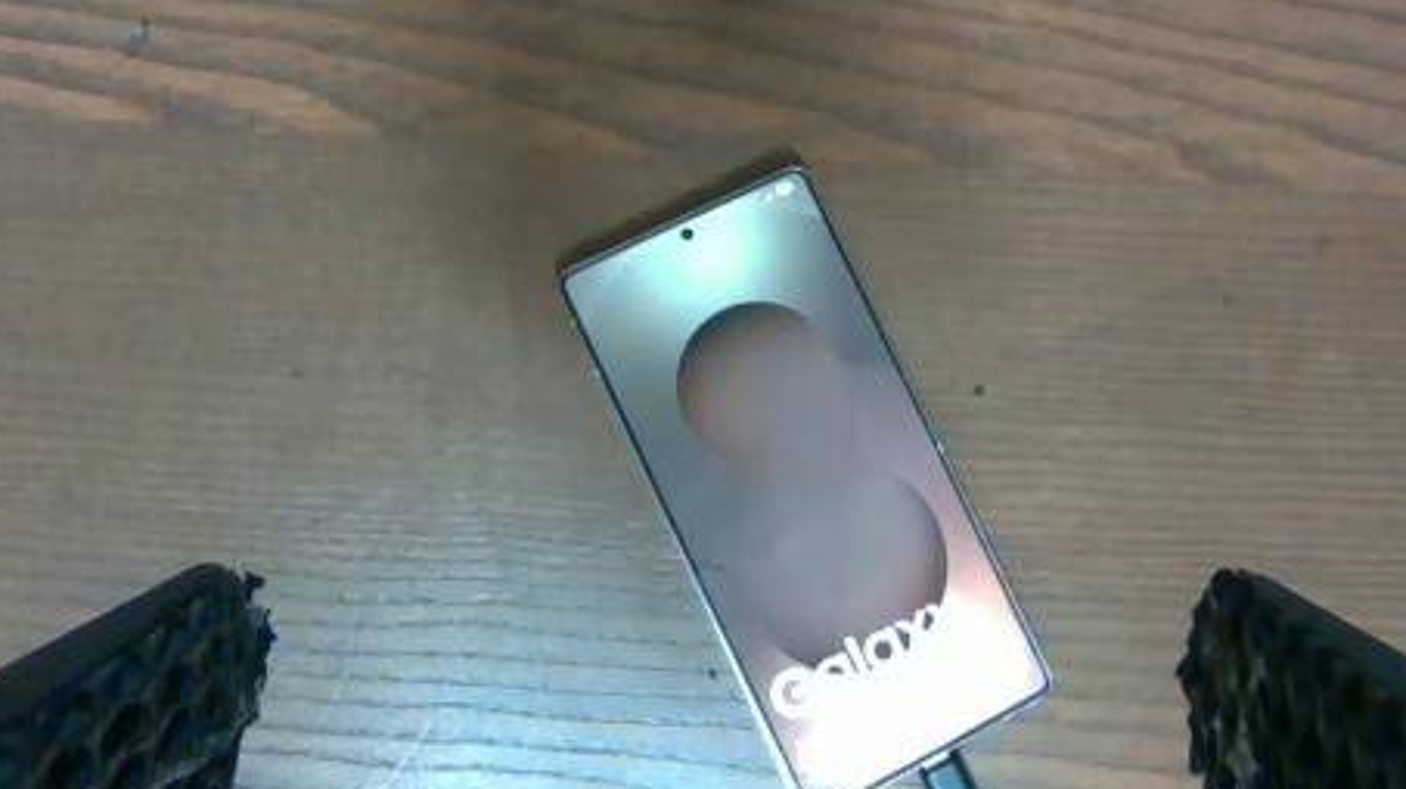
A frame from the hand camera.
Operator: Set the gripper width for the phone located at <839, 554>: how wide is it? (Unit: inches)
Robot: 2.9 inches
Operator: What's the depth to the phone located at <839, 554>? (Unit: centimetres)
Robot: 27.2 centimetres
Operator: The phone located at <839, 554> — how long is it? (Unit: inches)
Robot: 6.5 inches
